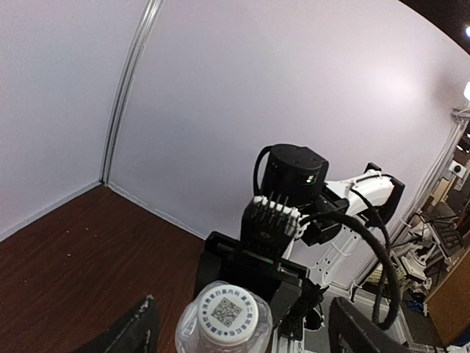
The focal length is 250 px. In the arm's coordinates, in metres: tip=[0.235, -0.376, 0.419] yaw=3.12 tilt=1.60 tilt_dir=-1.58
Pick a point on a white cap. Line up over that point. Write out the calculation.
White cap: pixel (228, 310)
Where the gripper would land: (237, 322)
Gap right in the picture ≈ -0.004 m
Gap up in the picture ≈ 0.006 m
Picture right, in the arm's axes = (cos(yaw), sin(yaw)) = (cos(3.12), sin(3.12)) = (-1.000, 0.022)
Picture up, in the arm's axes = (-sin(yaw), cos(yaw)) = (-0.022, -1.000)
Move = gap right * picture right + gap up * picture up = -0.004 * (-1.000, 0.022) + 0.006 * (-0.022, -1.000) = (0.004, -0.006) m
New position = tip + move = (0.235, -0.376) + (0.004, -0.006) = (0.239, -0.382) m
Distance to move = sqrt(0.004^2 + (-0.006)^2) = 0.007 m
Lined up before the move (within 0.02 m)? 0.007 < 0.02, so yes
